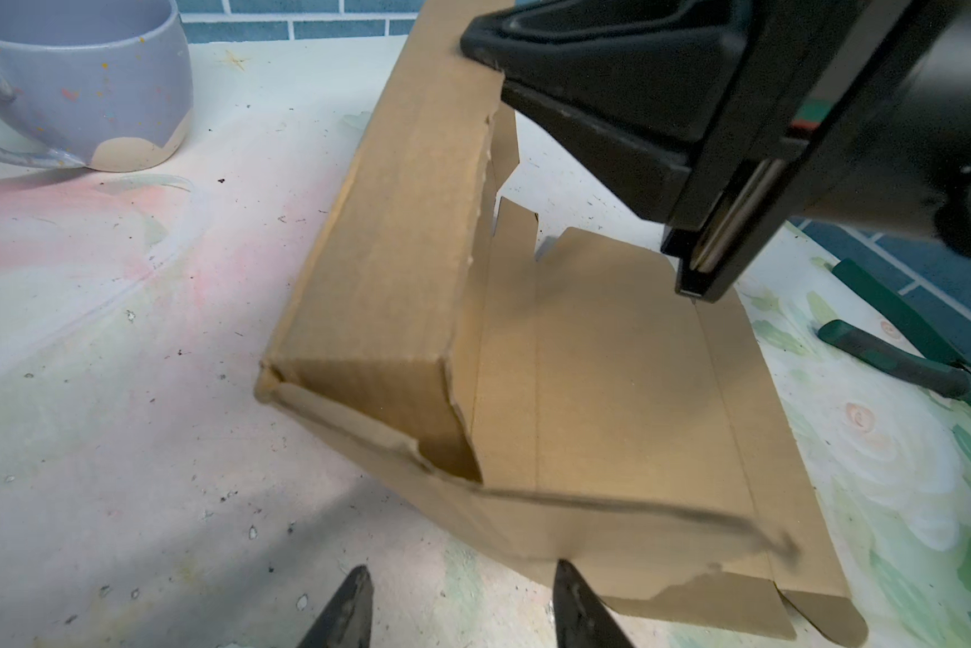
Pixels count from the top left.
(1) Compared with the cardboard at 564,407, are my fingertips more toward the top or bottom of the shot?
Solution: Bottom
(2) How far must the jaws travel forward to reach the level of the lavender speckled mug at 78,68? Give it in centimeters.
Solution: ~17.8 cm
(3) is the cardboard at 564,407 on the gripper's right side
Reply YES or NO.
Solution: YES
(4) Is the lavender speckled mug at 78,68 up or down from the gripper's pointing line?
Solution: Up
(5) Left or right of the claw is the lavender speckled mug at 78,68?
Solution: Left
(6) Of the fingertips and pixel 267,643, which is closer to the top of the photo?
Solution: The fingertips
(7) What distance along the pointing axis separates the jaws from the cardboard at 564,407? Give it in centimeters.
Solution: ~13.2 cm
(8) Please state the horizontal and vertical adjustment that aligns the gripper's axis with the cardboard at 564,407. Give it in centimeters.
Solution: Right by 6.7 cm, then down by 3.9 cm
